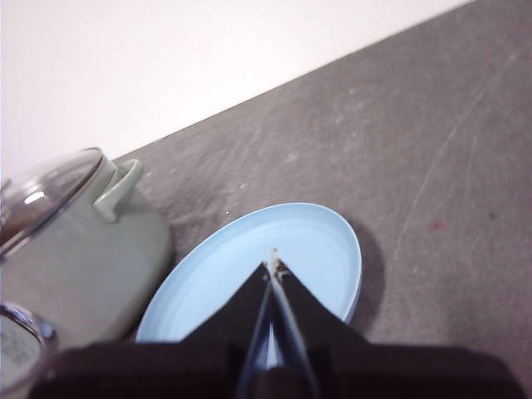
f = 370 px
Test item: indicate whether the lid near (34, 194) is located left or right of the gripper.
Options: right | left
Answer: left
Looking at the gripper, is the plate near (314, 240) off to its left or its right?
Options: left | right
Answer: right
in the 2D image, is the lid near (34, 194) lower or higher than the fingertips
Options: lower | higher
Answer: higher
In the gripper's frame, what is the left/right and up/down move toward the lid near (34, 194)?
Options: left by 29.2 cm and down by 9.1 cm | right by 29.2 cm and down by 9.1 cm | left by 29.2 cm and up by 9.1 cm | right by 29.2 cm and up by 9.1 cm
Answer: left by 29.2 cm and down by 9.1 cm
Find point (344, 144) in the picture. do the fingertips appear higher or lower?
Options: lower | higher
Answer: lower
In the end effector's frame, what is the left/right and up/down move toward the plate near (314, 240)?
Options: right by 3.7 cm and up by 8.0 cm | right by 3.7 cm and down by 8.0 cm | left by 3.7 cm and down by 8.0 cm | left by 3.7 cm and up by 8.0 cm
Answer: right by 3.7 cm and down by 8.0 cm
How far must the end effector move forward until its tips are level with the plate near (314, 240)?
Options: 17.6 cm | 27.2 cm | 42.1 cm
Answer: 17.6 cm
